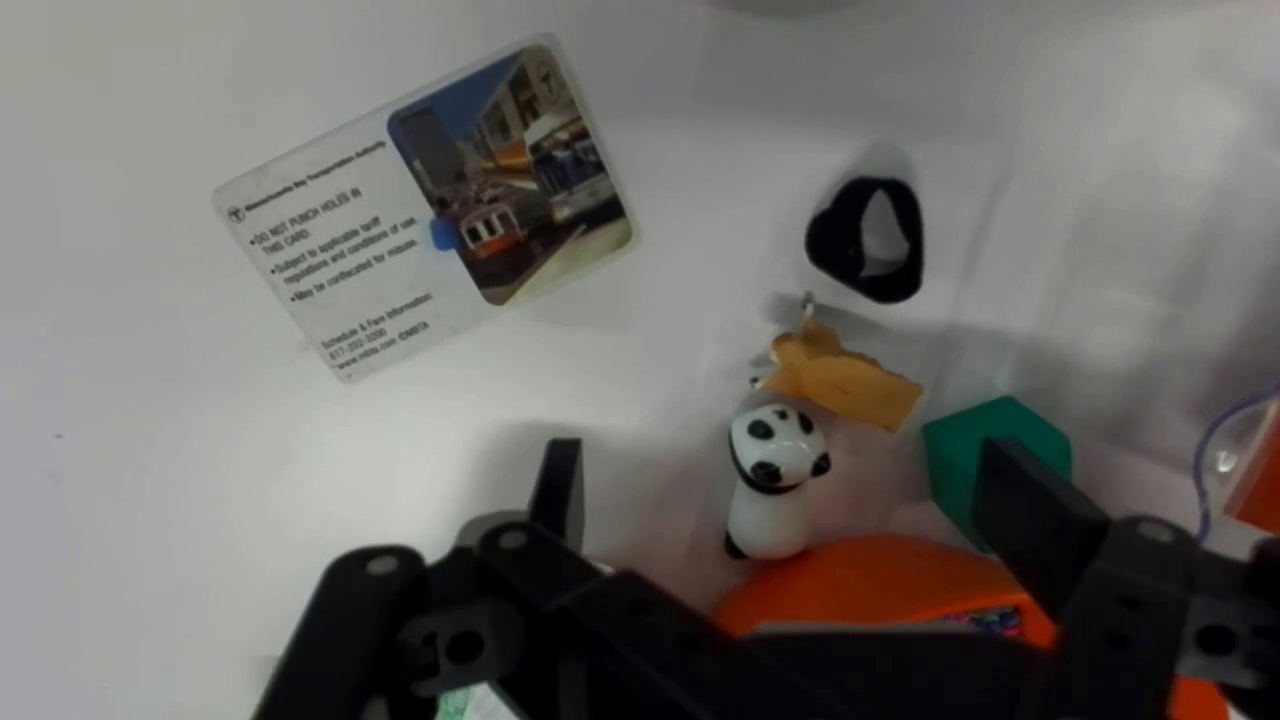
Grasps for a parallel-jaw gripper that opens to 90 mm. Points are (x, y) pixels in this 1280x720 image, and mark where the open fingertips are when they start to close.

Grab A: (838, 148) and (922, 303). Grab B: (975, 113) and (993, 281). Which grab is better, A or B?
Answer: A

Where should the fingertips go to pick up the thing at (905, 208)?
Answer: [[761, 144], [964, 316]]

